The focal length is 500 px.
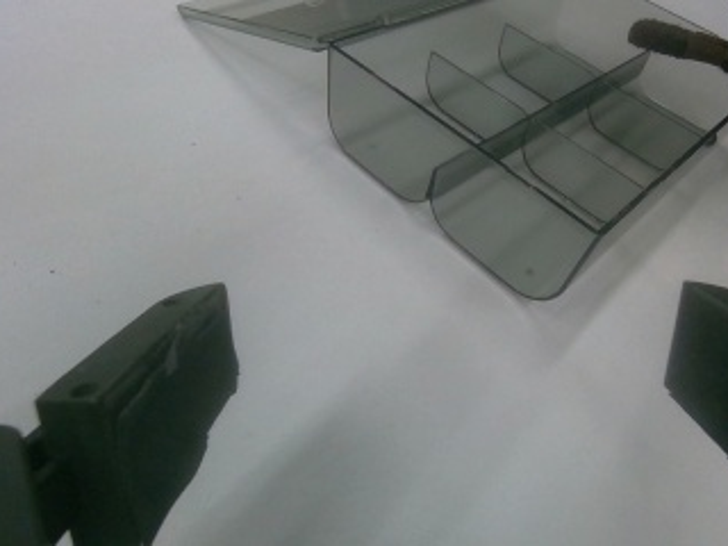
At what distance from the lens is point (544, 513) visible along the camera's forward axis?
133 millimetres

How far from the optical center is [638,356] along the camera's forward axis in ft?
0.546

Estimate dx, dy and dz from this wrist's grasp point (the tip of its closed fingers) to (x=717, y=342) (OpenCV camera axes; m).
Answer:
(0.033, 0.003, -0.044)

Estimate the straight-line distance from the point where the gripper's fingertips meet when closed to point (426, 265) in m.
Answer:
0.071

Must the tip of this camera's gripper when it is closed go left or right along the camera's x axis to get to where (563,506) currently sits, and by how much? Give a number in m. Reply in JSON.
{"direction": "right", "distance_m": 0.037}

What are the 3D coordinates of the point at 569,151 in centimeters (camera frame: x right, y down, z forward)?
(8.7, -5.1, 20.2)

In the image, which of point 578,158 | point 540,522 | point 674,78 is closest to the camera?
point 540,522

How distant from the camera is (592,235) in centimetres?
13.7

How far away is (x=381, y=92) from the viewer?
176 mm

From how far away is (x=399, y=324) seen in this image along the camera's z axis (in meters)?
0.166

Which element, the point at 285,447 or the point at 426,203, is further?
the point at 426,203

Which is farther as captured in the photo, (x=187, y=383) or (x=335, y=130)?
(x=335, y=130)

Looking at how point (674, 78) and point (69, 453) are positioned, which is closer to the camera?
point (69, 453)

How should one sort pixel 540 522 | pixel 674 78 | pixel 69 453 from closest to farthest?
pixel 69 453
pixel 540 522
pixel 674 78

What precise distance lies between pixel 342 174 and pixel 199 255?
68 mm

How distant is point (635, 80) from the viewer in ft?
0.889

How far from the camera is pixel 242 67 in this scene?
249mm

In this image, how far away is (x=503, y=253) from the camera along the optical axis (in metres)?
0.172

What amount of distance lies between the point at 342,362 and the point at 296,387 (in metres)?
0.016

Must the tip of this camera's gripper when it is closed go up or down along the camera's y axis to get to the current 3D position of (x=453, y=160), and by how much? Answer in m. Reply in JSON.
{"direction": "up", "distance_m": 0.045}

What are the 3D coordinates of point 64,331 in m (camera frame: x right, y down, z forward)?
(-0.089, 0.017, 0.154)

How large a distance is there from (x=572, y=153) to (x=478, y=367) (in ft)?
0.344

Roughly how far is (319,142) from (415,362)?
0.112 metres

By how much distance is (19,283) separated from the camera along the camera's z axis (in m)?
0.163

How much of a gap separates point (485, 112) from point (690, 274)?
0.112m

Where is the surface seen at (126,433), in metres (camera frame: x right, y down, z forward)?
(-0.030, 0.020, 0.065)

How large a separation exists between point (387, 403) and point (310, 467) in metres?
0.029
